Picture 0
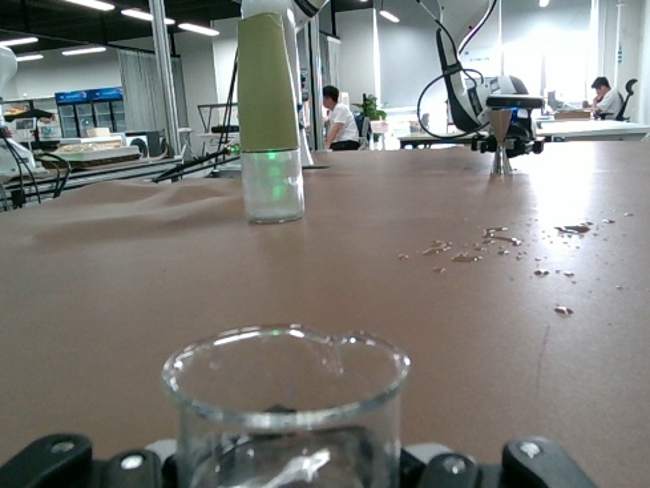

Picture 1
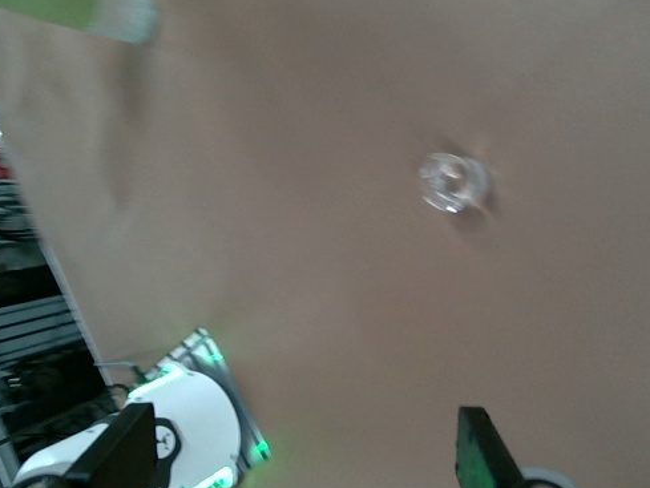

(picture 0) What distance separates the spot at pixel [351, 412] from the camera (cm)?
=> ~10.9 cm
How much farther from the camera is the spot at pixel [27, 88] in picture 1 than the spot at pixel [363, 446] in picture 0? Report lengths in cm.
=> 78.2 cm
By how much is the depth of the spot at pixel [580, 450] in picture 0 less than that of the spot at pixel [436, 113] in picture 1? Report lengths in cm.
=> 32.2 cm
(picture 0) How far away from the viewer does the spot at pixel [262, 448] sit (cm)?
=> ~10.4 cm
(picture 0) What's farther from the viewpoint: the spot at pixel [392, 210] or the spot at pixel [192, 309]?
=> the spot at pixel [392, 210]
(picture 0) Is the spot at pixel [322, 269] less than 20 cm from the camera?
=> no
